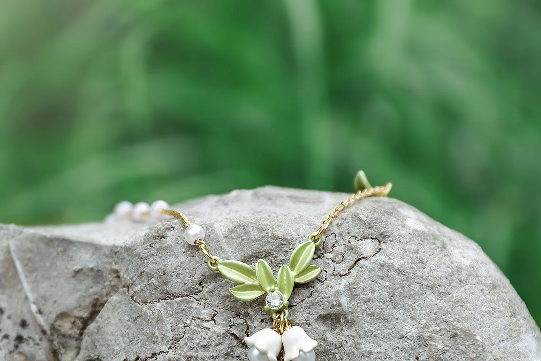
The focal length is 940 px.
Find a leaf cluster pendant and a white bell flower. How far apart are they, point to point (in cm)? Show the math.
Leaf cluster pendant: at (266, 277), depth ~ 24.2 cm
White bell flower: at (298, 347), depth ~ 23.4 cm
Offset in the image plane ~ 1.9 cm
Depth offset = 24.2 - 23.4 = 0.8 cm
Distance = sqrt(offset in the image plane**2 + depth offset**2) = sqrt(1.9**2 + 0.8**2) = 2.1 cm
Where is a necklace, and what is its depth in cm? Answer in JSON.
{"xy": [280, 327], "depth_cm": 24.0}
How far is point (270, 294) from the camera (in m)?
0.241
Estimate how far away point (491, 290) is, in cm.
24.2
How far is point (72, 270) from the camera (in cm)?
25.8
